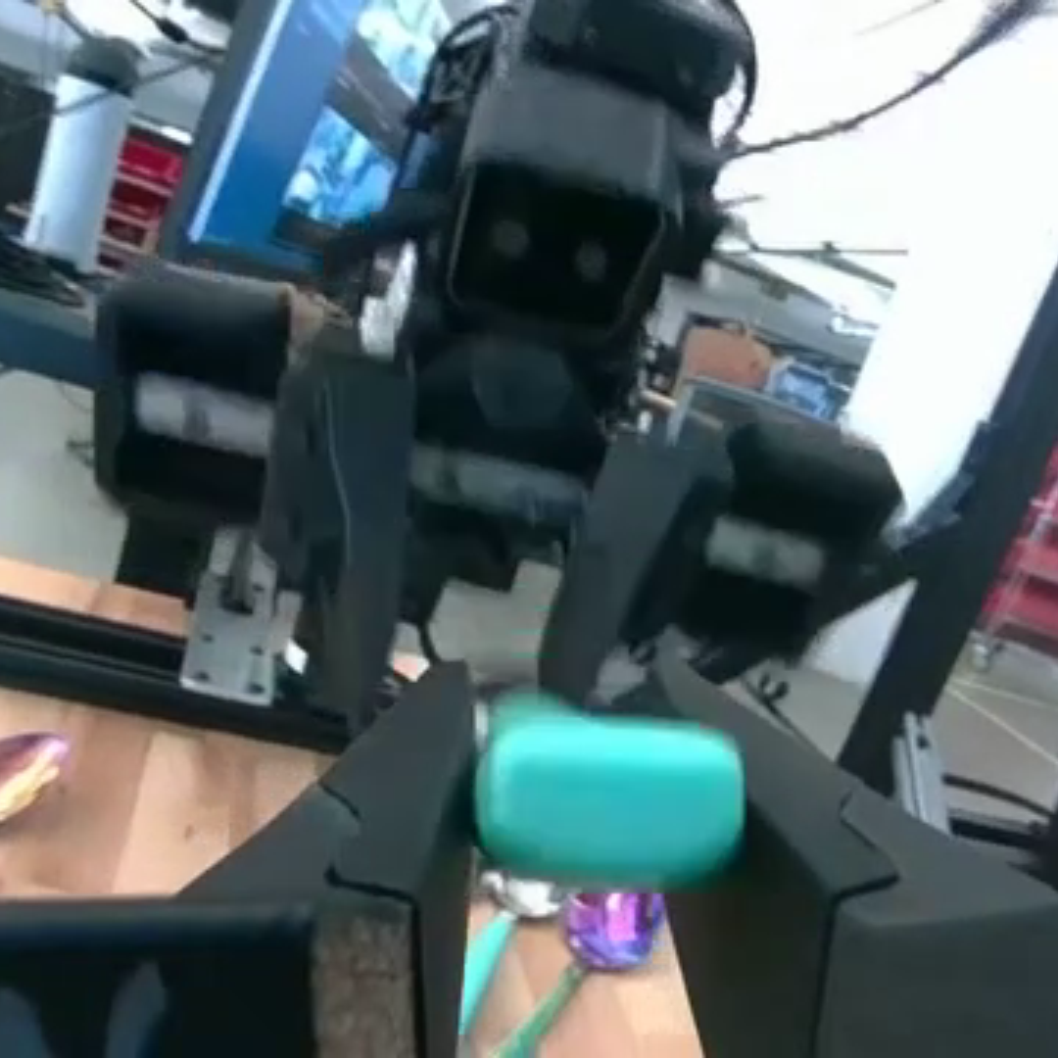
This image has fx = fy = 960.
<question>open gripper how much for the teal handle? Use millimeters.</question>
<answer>13 mm</answer>
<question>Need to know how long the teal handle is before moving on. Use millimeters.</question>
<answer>21 mm</answer>
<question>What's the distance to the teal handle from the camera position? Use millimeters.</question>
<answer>74 mm</answer>
